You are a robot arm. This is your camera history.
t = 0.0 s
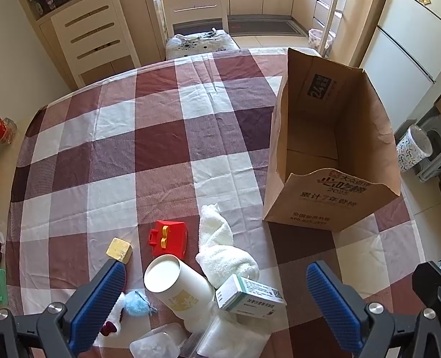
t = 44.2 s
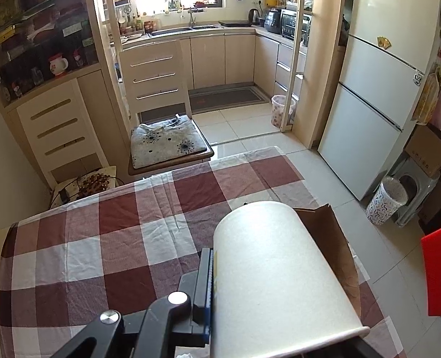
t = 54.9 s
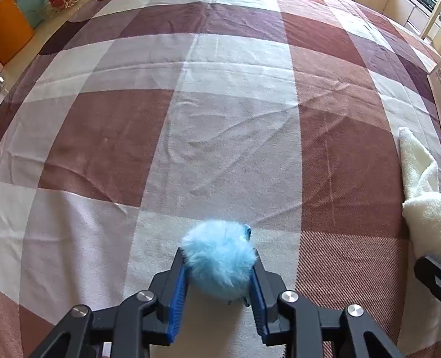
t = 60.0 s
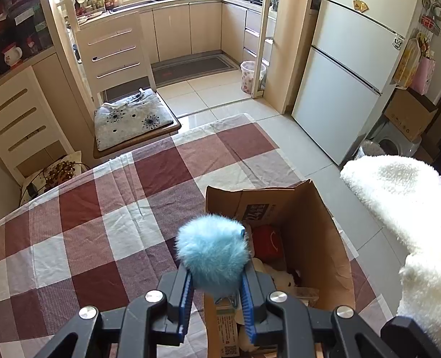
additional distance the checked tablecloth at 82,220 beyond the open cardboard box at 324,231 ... 16 cm.
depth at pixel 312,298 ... 27 cm.
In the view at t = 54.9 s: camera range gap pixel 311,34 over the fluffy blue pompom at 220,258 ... 11 cm.
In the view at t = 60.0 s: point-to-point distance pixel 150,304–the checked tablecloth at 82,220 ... 46 cm.
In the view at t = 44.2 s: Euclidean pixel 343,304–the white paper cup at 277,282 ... 3 cm.
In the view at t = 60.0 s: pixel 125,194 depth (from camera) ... 47 cm.
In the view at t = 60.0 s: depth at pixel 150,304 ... 7 cm.
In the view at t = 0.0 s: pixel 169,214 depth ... 34 cm.
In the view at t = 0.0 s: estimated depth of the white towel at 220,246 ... 29 cm.
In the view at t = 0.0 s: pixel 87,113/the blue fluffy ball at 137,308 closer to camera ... The blue fluffy ball at 137,308.
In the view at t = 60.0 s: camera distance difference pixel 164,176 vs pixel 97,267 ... 13 cm.
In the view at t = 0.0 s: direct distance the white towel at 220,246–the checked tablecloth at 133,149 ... 23 cm.
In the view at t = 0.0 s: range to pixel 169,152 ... 37 cm.
